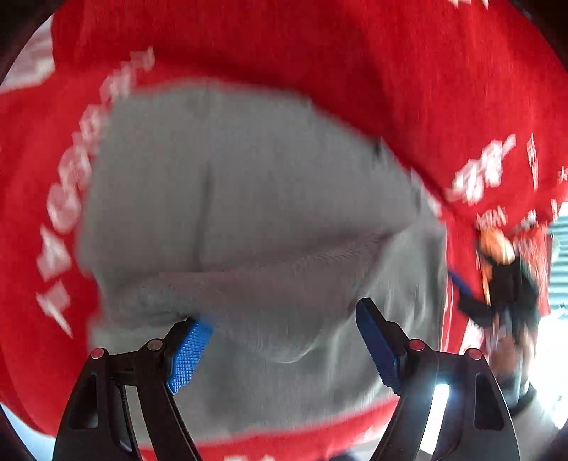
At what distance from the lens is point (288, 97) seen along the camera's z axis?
22.1cm

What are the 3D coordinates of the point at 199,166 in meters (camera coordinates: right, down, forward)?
(-0.068, -0.059, 0.156)

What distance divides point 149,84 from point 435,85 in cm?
32.4

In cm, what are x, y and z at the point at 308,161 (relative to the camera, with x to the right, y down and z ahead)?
(2.3, -8.3, 21.6)

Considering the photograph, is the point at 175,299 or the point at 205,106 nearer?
the point at 175,299

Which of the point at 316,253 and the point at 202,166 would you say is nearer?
the point at 202,166

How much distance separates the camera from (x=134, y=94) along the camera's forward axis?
130 mm

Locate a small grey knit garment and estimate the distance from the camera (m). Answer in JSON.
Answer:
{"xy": [249, 199], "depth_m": 0.172}

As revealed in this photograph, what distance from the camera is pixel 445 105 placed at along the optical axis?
18.7 cm

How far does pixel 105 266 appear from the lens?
0.117 m

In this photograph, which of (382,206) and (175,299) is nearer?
(175,299)

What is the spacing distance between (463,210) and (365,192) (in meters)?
0.420

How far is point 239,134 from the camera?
0.588 ft

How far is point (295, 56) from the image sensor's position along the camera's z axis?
165 millimetres

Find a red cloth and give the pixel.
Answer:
(444, 71)

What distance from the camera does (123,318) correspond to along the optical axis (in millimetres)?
115

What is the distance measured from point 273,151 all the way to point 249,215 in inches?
2.76

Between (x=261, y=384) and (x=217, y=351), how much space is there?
0.047 m

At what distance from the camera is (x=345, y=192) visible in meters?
0.234
